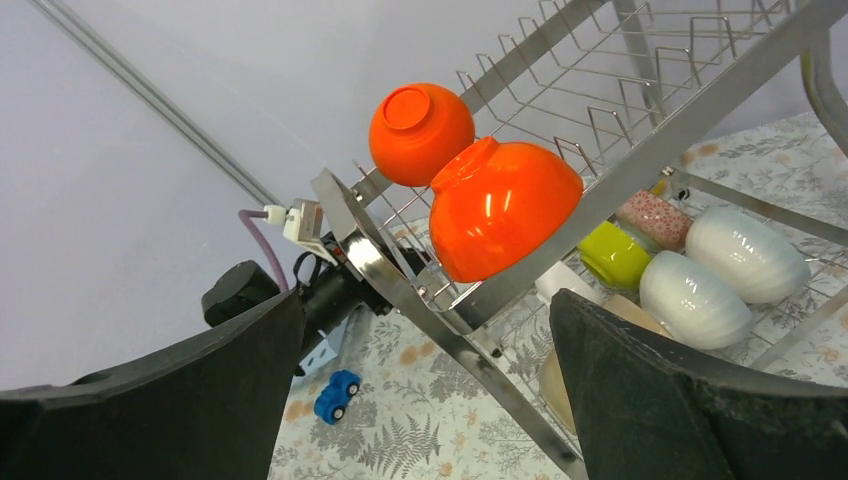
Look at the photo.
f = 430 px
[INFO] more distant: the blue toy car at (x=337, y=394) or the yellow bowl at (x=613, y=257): blue toy car
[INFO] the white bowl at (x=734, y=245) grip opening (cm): 6.7
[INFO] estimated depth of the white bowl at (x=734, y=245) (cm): 42.5
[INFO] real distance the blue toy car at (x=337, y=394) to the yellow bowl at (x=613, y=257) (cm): 52.7
